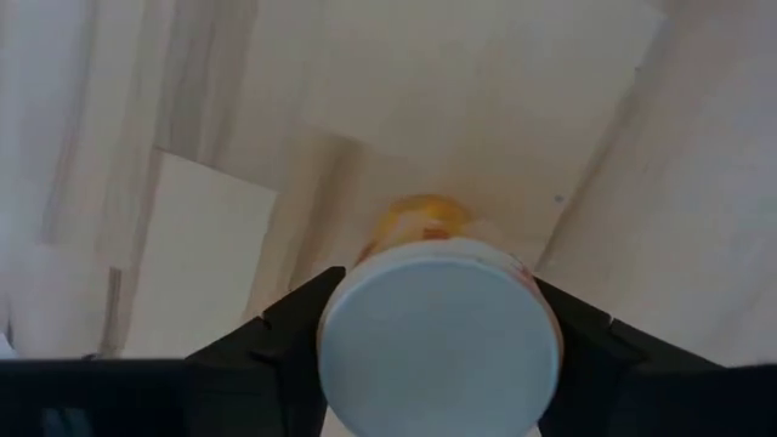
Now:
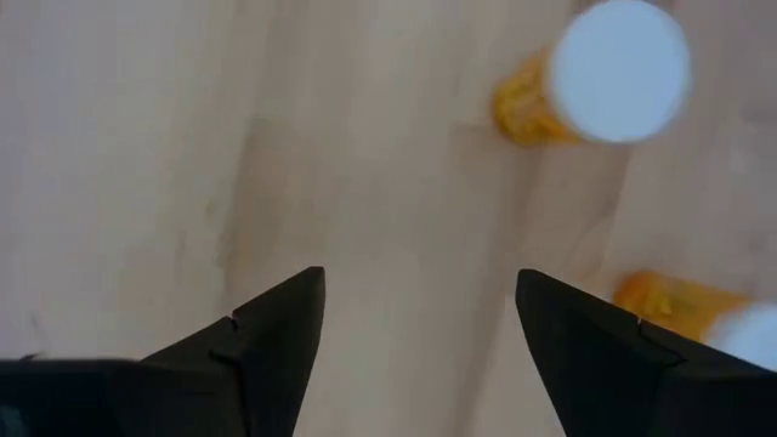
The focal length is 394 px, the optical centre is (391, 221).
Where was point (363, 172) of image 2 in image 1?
out of view
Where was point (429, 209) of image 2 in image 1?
out of view
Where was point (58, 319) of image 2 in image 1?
[430, 68]
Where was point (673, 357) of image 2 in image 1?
on the gripper
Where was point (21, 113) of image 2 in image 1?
out of view
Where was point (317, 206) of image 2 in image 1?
out of view
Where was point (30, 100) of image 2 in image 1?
out of view
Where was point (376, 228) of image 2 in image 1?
out of view
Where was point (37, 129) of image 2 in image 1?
out of view
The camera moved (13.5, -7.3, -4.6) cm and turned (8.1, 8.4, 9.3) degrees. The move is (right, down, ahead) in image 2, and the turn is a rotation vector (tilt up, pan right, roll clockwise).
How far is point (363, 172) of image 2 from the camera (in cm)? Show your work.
Same point in image 1: out of view, so can't triangulate
Depth by eye ≈ 18.0 cm
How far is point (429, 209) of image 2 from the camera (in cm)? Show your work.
Same point in image 1: out of view, so can't triangulate
Depth by eye ≈ 18.6 cm
